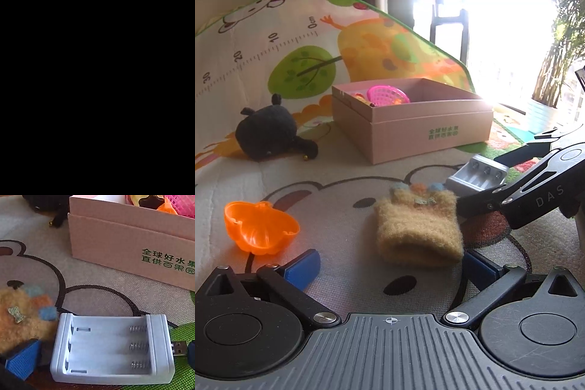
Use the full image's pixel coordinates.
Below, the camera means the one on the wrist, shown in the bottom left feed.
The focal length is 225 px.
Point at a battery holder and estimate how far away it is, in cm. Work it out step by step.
Position in the image: (113, 350)
Edge pixels: (53, 349), (173, 350)
Size in the image = sqrt((173 - 53)^2 + (350 - 349)^2) = 120 px
Physical size: about 6.8 cm
Depth = focal length * physical size / size in the image = 225 * 6.8 / 120 = 12.8 cm
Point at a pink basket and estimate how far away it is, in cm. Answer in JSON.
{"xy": [185, 199], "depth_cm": 25.8}
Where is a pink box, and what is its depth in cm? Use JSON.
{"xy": [170, 254], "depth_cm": 17.9}
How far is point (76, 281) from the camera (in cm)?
20.8
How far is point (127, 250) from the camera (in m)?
0.20
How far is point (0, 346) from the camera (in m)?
0.14
